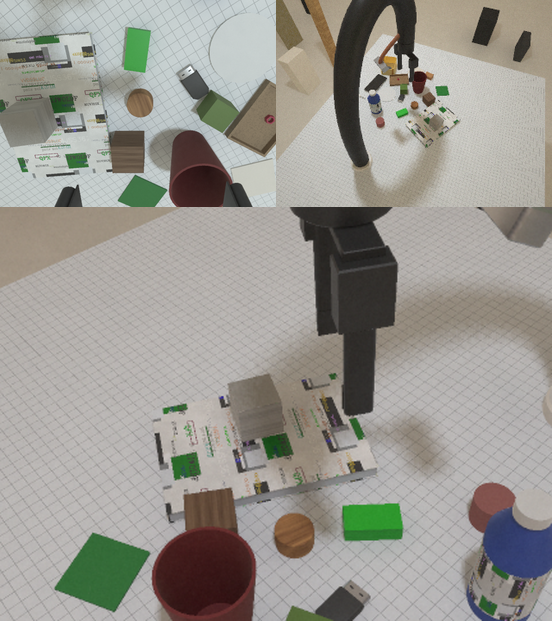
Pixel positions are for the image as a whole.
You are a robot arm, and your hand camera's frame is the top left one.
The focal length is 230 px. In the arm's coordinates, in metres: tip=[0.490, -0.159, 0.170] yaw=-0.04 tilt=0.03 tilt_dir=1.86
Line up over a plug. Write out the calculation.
Plug: pixel (193, 82)
Where the gripper would land: (153, 75)
Error right in the picture ~ 0.059 m
Error up in the picture ~ -0.009 m
Picture right, in the arm's axes = (cos(yaw), sin(yaw)) = (cos(-0.04), sin(-0.04)) = (0.999, -0.040)
Picture up, in the arm's axes = (-sin(yaw), cos(yaw)) = (0.040, 0.999)
Move = error right * picture right + error up * picture up = 0.059 * (0.999, -0.040) + (-0.009) * (0.040, 0.999) = (0.059, -0.011) m
Goal = tip + move = (0.490, -0.159) + (0.059, -0.011) = (0.549, -0.170) m
Length of the move = sqrt(0.059**2 + (-0.011)**2) = 0.060 m
Lined up before the move (within 0.02 m)? 0.060 >= 0.02, so no
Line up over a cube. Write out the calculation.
Cube: pixel (217, 111)
Where the gripper would land: (153, 75)
Error right in the picture ~ 0.091 m
Error up in the picture ~ -0.042 m
Picture right, in the arm's axes = (cos(yaw), sin(yaw)) = (cos(-0.04), sin(-0.04)) = (0.999, -0.040)
Picture up, in the arm's axes = (-sin(yaw), cos(yaw)) = (0.040, 0.999)
Move = error right * picture right + error up * picture up = 0.091 * (0.999, -0.040) + (-0.042) * (0.040, 0.999) = (0.089, -0.046) m
Goal = tip + move = (0.490, -0.159) + (0.089, -0.046) = (0.579, -0.205) m
Length of the move = sqrt(0.089**2 + (-0.046)**2) = 0.100 m
Lined up before the move (within 0.02 m)? 0.100 >= 0.02, so no
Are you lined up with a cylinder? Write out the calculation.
Cylinder: pixel (140, 102)
Where the gripper would land: (153, 75)
Error right in the picture ~ -0.020 m
Error up in the picture ~ -0.035 m
Picture right, in the arm's axes = (cos(yaw), sin(yaw)) = (cos(-0.04), sin(-0.04)) = (0.999, -0.040)
Picture up, in the arm's axes = (-sin(yaw), cos(yaw)) = (0.040, 0.999)
Move = error right * picture right + error up * picture up = -0.020 * (0.999, -0.040) + (-0.035) * (0.040, 0.999) = (-0.021, -0.034) m
Goal = tip + move = (0.490, -0.159) + (-0.021, -0.034) = (0.469, -0.193) m
Length of the move = sqrt((-0.021)**2 + (-0.034)**2) = 0.040 m
Lined up (within 0.02 m)? 0.040 >= 0.02, so no
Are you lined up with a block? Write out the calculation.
Block: pixel (136, 49)
Where the gripper would land: (153, 75)
Error right in the picture ~ -0.023 m
Error up in the picture ~ 0.042 m
Picture right, in the arm's axes = (cos(yaw), sin(yaw)) = (cos(-0.04), sin(-0.04)) = (0.999, -0.040)
Picture up, in the arm's axes = (-sin(yaw), cos(yaw)) = (0.040, 0.999)
Move = error right * picture right + error up * picture up = -0.023 * (0.999, -0.040) + 0.042 * (0.040, 0.999) = (-0.021, 0.043) m
Goal = tip + move = (0.490, -0.159) + (-0.021, 0.043) = (0.469, -0.116) m
Length of the move = sqrt((-0.021)**2 + 0.043**2) = 0.048 m
Lined up (within 0.02 m)? 0.048 >= 0.02, so no
